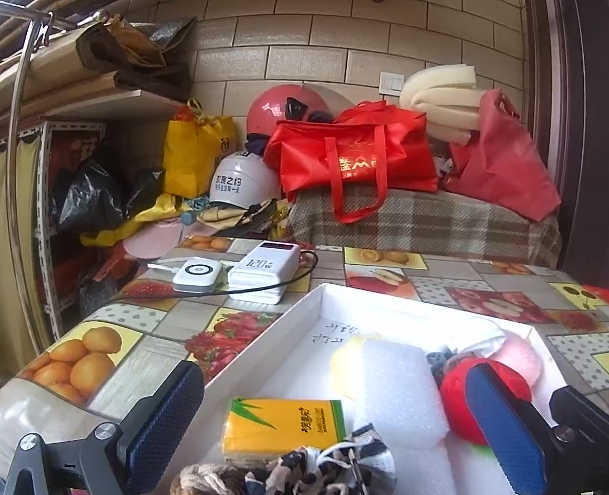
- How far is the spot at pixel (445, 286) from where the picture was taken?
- approximately 48.3 cm
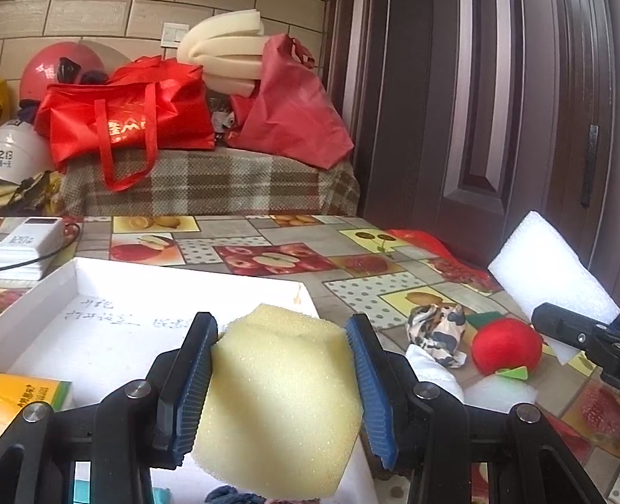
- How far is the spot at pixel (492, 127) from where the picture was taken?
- approximately 79.0 cm
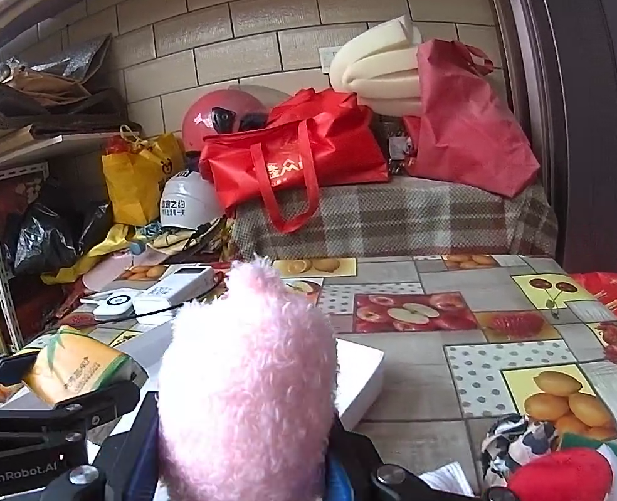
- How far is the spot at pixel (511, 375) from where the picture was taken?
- approximately 34.6 cm
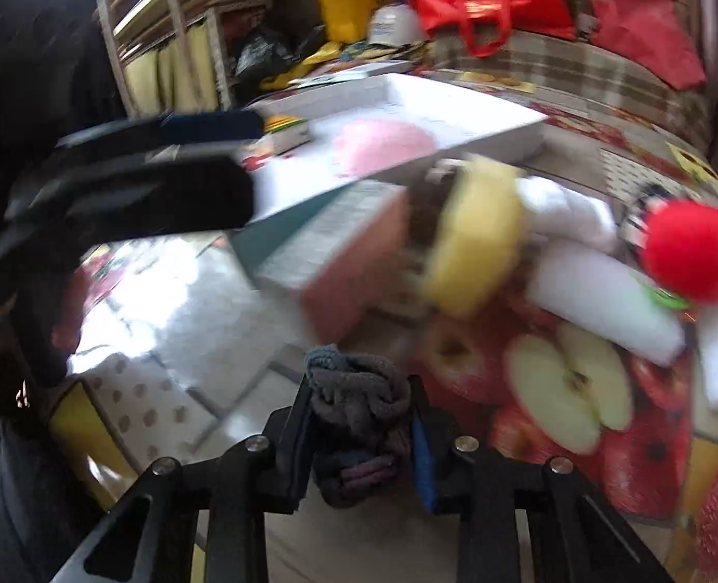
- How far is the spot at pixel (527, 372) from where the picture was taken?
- approximately 12.0 cm
